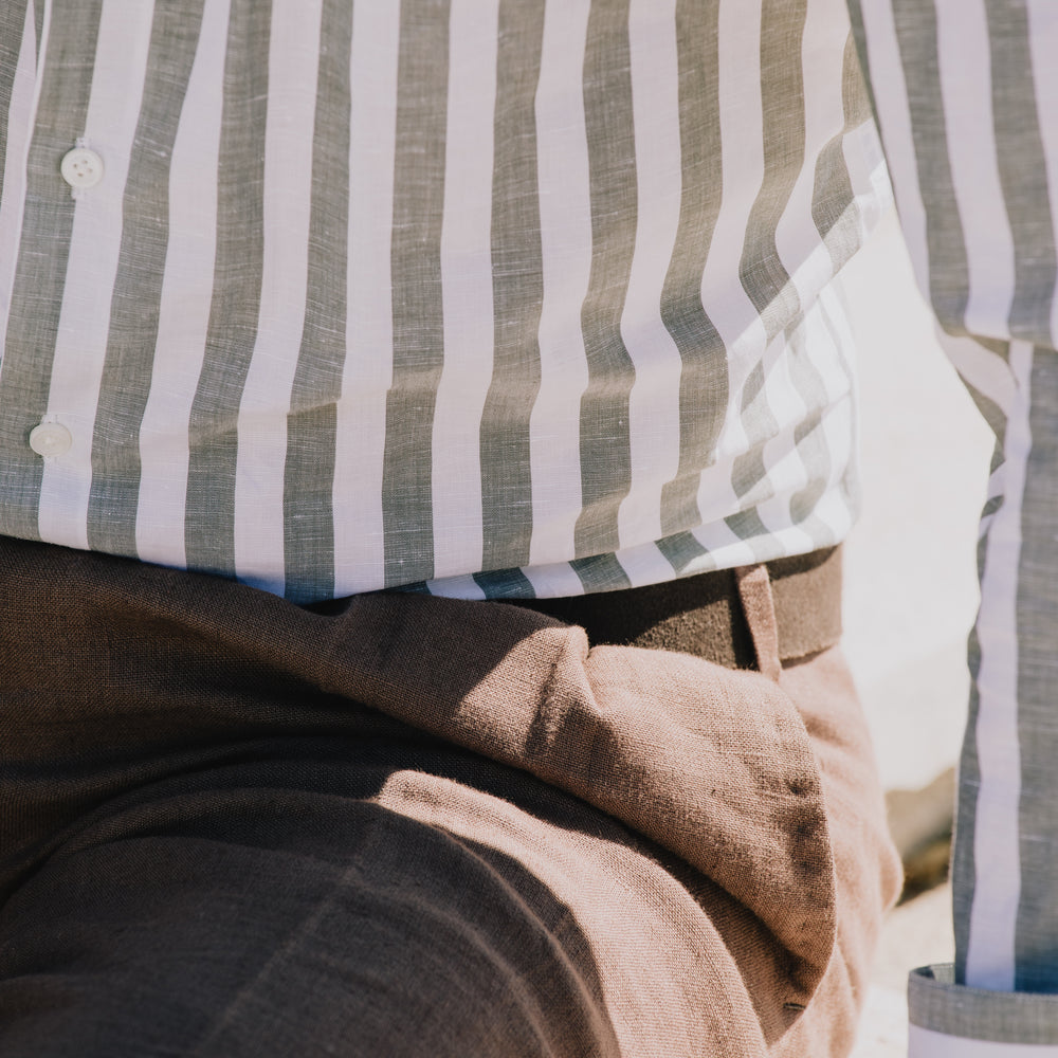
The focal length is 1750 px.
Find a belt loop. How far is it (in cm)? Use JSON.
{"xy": [760, 617], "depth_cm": 61.0}
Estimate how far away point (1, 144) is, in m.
0.559
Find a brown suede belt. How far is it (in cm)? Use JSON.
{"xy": [716, 610], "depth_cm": 60.7}
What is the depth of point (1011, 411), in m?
0.471
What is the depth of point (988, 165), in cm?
46.3
